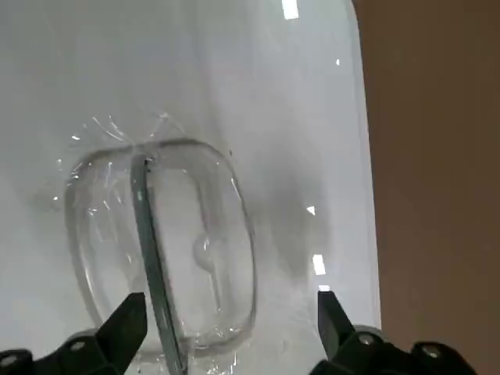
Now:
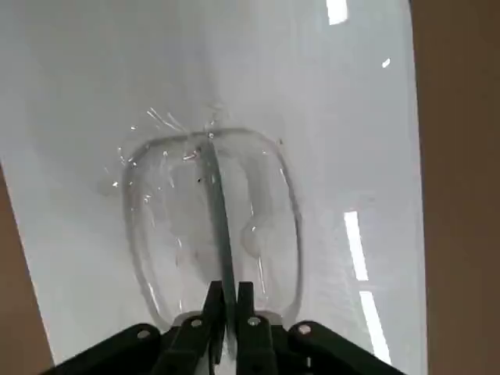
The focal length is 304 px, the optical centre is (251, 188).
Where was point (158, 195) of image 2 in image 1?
[104, 209]
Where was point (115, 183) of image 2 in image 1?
[55, 197]
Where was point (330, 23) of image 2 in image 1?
[287, 15]
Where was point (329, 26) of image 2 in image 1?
[286, 19]
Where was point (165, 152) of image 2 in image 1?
[110, 164]
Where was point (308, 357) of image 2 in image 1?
on the gripper
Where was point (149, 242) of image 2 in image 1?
[95, 260]
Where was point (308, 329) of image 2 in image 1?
on the gripper
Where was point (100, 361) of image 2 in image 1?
on the gripper
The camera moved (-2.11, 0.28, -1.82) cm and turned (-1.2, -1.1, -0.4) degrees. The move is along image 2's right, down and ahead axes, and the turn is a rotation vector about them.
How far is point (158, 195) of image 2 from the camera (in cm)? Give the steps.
Same point in image 1: (104, 209)
Lens distortion: small
With the camera's turn undone = (104, 209) rotated by (1.2, 1.1, 0.4) degrees = (111, 201)
Shift in x = 111 - 158 = -47 px
Pixels from centre = 111 - 251 = -140 px
Depth = (focal length * move right - pixels from centre * move ahead) / shift = (304 * (-2.11) - (-140) * (-1.82)) / (-47) = (-641.44 - 254.8) / (-47) = -896.24 / (-47) = 19.1 cm
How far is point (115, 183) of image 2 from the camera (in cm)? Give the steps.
Same point in image 1: (55, 197)
Lens distortion: small
With the camera's turn undone = (55, 197) rotated by (1.2, 1.1, 0.4) degrees = (63, 189)
Shift in x = 63 - 115 = -52 px
Pixels from centre = 63 - 251 = -188 px
Depth = (focal length * move right - pixels from centre * move ahead) / shift = (304 * (-2.11) - (-188) * (-1.82)) / (-52) = (-641.44 - 342.16) / (-52) = -983.6 / (-52) = 18.9 cm
